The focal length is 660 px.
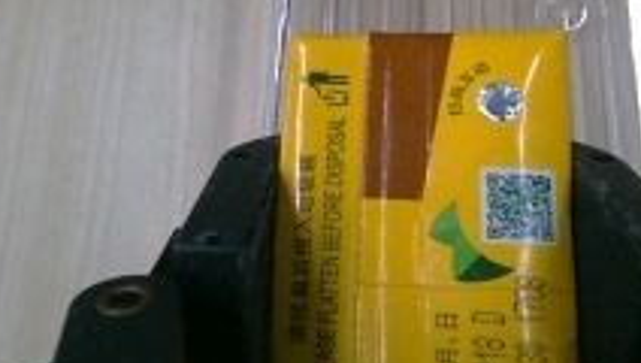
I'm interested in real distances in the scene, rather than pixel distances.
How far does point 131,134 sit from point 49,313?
0.060 m

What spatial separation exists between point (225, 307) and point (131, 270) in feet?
0.494

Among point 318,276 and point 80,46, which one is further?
point 80,46

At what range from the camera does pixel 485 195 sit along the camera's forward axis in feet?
0.242

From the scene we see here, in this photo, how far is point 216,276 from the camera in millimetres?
65

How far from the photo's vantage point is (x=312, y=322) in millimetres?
73

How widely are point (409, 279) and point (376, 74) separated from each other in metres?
0.024

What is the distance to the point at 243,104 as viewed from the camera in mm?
216

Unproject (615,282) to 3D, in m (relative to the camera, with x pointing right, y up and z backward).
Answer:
(0.030, -0.010, -0.067)

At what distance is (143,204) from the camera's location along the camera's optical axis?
0.212 m

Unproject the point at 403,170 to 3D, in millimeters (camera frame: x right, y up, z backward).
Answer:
(10, 1, -75)

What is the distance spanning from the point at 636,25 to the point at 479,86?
6.34 inches

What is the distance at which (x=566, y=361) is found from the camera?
0.232ft

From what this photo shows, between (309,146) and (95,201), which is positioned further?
(95,201)

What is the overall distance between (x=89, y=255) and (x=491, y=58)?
6.57 inches

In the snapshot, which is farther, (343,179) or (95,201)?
(95,201)

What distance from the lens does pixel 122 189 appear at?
0.214 meters

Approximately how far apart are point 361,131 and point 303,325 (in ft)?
0.075

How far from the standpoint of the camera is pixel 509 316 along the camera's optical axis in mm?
71

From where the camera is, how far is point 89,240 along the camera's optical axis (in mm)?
211

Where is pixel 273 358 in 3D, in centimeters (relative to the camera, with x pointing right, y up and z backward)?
(-0.5, -1.9, -7.3)
